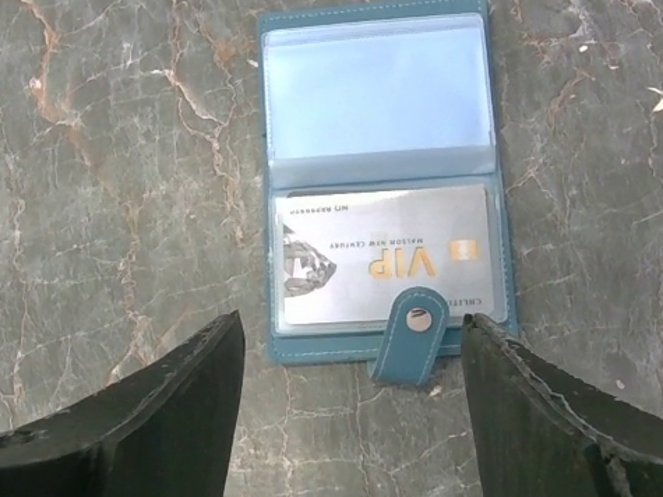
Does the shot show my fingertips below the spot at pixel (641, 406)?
No.
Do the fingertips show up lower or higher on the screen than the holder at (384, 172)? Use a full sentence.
The fingertips are lower in the image.
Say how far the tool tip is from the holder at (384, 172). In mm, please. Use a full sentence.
The gap from the gripper tips to the holder at (384, 172) is around 118 millimetres.
